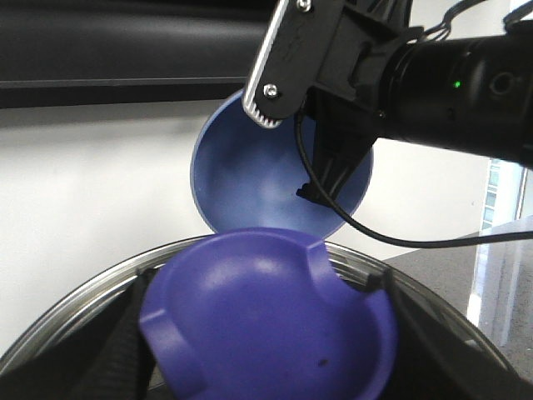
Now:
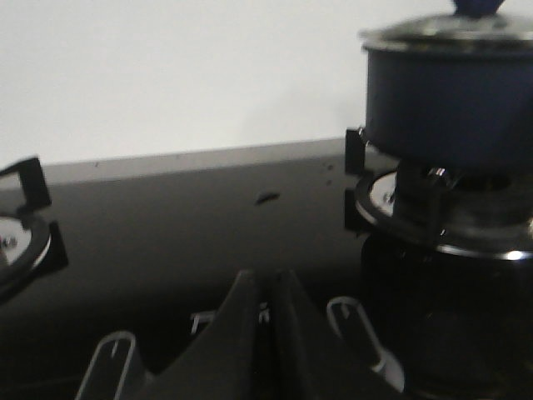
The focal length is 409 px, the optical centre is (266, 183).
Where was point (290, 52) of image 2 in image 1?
[144, 250]
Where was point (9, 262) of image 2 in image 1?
out of view
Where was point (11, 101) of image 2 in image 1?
out of view
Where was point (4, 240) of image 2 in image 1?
out of view
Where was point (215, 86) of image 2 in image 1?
[54, 299]
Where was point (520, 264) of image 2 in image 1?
out of view
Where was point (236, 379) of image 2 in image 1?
on the gripper
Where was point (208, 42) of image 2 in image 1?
[44, 257]
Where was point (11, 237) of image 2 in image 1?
out of view
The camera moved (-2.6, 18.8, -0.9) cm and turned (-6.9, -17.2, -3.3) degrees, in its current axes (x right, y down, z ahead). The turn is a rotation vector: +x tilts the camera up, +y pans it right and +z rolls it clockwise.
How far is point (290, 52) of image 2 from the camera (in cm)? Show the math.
Match in image 1: (144, 250)
Lens distortion: small
With the camera's turn undone = (144, 250) rotated by (6.9, 17.2, 3.3) degrees = (269, 195)
Parallax in y = 195 − 52 = 143 px
Pixels from centre = 195 − 183 = 12 px
Depth = (focal length × move down − pixels from centre × move ahead) / parallax = (409 × 18.8 − 12 × (-0.9)) / 143 = (7689.2 − (-10.8)) / 143 = 7700 / 143 = 53.8 cm
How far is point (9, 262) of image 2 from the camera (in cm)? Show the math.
Match in image 1: out of view, so can't triangulate
Depth by eye ≈ 30.6 cm
